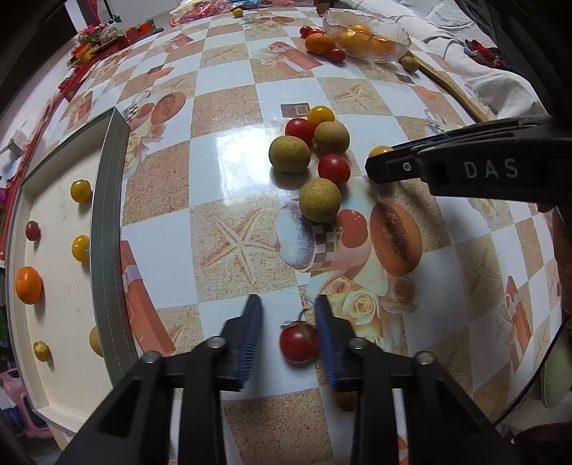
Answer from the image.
What distance is the white tray @ (107, 229) from the camera at? Tell me briefly. It's 4.7 inches away.
Depth to the stemmed red tomato @ (299, 343), please. Tell me briefly. Around 4.3 inches.
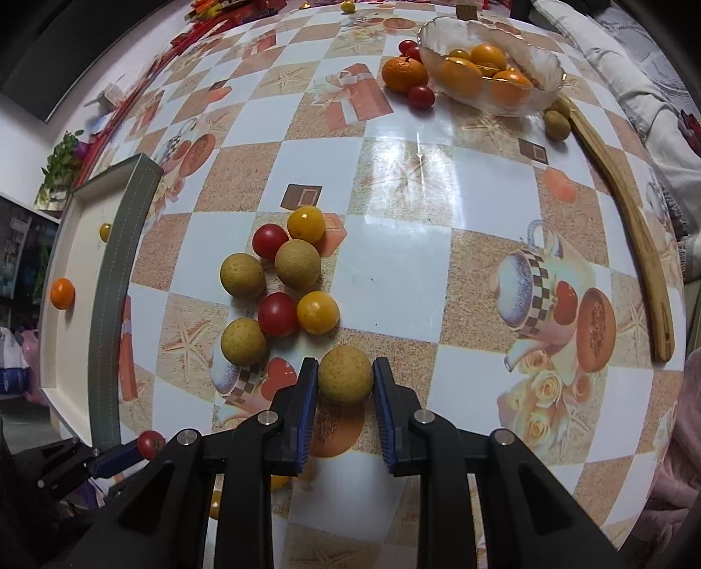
What distance is the mandarin @ (404, 75) from the camera at? Tell me briefly. It's 5.8 inches away.
Depth to the tan longan @ (345, 374), please. Tell me briefly. Around 4.3 inches.
